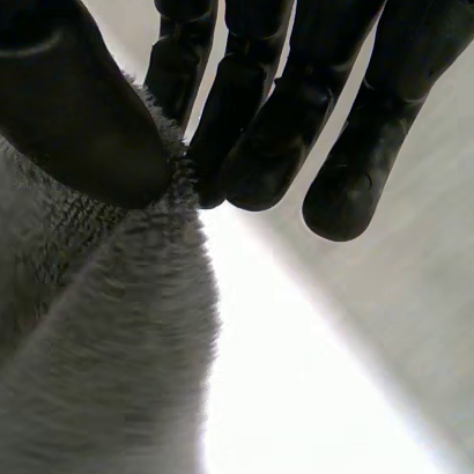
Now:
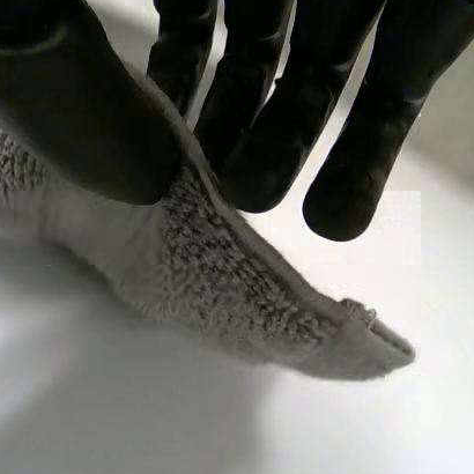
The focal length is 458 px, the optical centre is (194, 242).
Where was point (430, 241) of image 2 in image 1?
[314, 457]
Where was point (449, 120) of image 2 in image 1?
[366, 321]
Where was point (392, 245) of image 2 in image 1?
[270, 459]
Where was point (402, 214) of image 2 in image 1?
[294, 418]
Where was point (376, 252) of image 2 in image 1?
[249, 467]
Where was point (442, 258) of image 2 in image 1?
out of view
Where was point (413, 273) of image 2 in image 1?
out of view
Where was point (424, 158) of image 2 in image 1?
[337, 350]
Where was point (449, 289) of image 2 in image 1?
out of view
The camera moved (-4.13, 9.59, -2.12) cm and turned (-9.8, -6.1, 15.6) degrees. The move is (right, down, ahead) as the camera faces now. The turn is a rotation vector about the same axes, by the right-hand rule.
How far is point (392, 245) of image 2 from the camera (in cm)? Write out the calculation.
Match in image 1: (270, 459)
Lens distortion: small
With the camera's turn undone = (270, 459) rotated by (9.8, 6.1, -15.6) degrees = (359, 342)
Parallax in y = 342 - 245 = 97 px
Pixels from centre = 342 - 242 = 100 px
Depth = (focal length * move down - pixels from centre * move ahead) / parallax = (458 * 9.59 - 100 * (-2.12)) / 97 = (4392.22 - (-212)) / 97 = 4604.22 / 97 = 47.5 cm
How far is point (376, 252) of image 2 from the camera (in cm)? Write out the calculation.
Match in image 1: (249, 467)
Lens distortion: small
With the camera's turn undone = (249, 467) rotated by (9.8, 6.1, -15.6) degrees = (340, 353)
Parallax in y = 353 - 252 = 101 px
Pixels from centre = 353 - 242 = 111 px
Depth = (focal length * move down - pixels from centre * move ahead) / parallax = (458 * 9.59 - 111 * (-2.12)) / 101 = (4392.22 - (-235.32)) / 101 = 4627.54 / 101 = 45.8 cm
